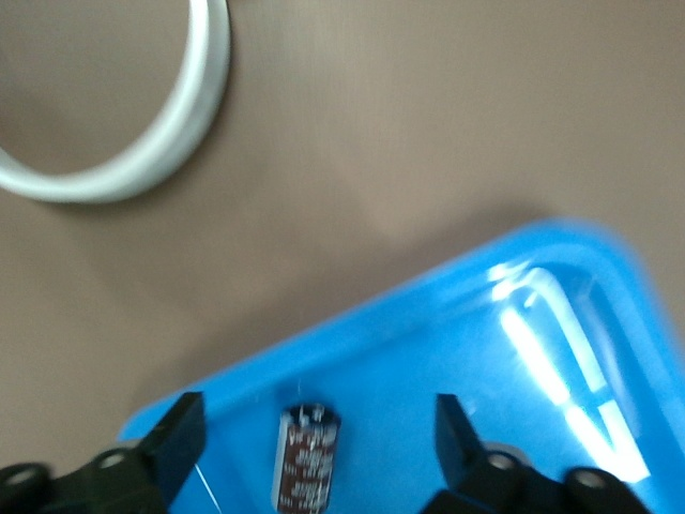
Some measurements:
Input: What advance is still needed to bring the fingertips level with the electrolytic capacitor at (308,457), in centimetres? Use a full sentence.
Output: Along the gripper's pointing direction, the electrolytic capacitor at (308,457) lies ahead of the fingertips by 3.0 centimetres.
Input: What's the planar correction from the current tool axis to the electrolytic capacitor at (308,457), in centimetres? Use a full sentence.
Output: To center the electrolytic capacitor at (308,457) on the tool axis, the gripper moves 0.7 centimetres left and 3.4 centimetres down.
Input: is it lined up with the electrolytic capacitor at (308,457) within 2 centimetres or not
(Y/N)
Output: N
